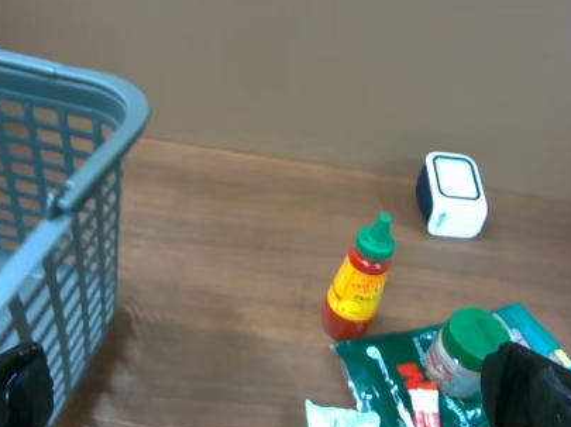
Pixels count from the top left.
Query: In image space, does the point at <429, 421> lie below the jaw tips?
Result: Yes.
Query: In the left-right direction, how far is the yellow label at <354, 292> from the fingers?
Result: For the yellow label at <354, 292>: 88 millimetres right.
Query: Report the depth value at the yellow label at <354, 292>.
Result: Depth: 505 millimetres.
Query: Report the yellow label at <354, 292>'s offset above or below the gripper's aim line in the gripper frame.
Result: Go 238 millimetres down.
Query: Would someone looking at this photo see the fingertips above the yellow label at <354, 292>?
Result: No.
